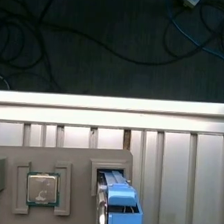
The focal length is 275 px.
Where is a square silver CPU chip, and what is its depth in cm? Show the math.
Position in the image: (42, 189)
Endpoints: (42, 205), (43, 172)
Size in the image = sqrt((43 - 42)^2 + (205 - 172)^2) = 33 px
Real size: about 3.6 cm
Depth = focal length * real size / size in the image = 275 * 3.6 / 33 = 30.0 cm
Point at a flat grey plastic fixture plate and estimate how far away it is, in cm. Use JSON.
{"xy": [81, 164], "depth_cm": 31.7}
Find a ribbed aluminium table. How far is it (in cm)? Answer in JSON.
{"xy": [220, 189], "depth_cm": 32.5}
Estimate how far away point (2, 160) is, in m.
0.305
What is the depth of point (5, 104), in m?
0.327
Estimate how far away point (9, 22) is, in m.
1.166
